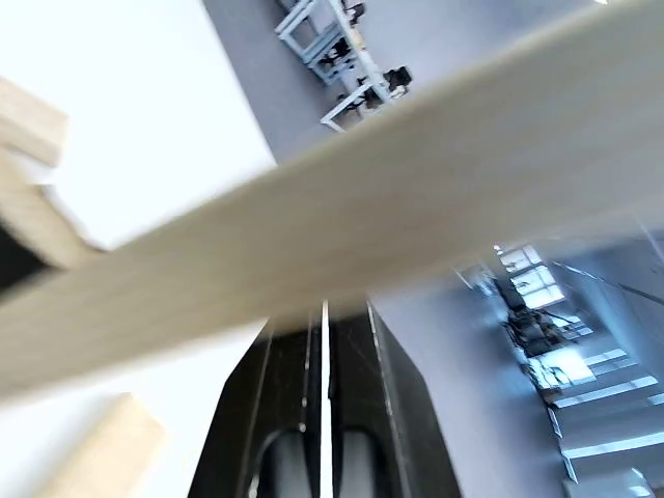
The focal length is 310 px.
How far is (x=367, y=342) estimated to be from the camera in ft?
0.199

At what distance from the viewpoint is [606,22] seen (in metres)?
0.074

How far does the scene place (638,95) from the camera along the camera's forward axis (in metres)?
0.078

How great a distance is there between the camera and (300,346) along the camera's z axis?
6.3 centimetres

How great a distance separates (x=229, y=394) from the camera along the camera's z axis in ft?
0.196

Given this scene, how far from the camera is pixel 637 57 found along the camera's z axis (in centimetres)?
7.5
